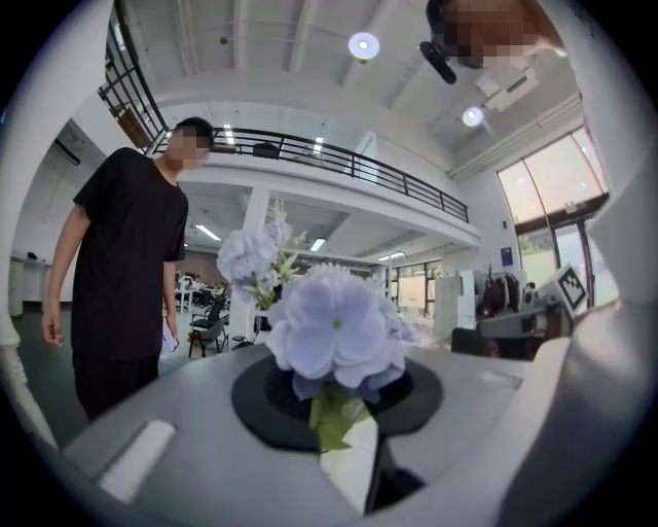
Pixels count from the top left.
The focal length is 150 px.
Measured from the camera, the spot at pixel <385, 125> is 335.7 centimetres away.
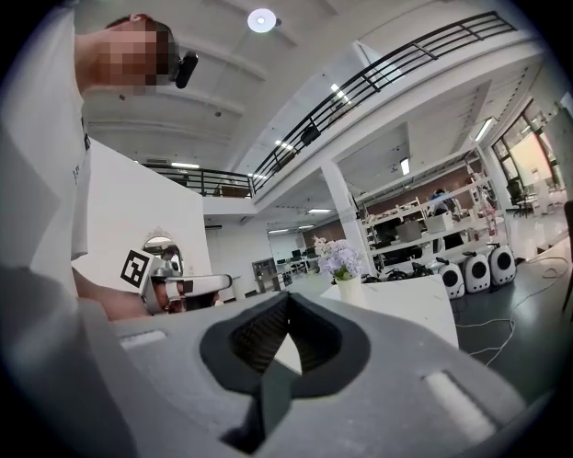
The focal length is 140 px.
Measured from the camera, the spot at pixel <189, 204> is 146.7 centimetres away.
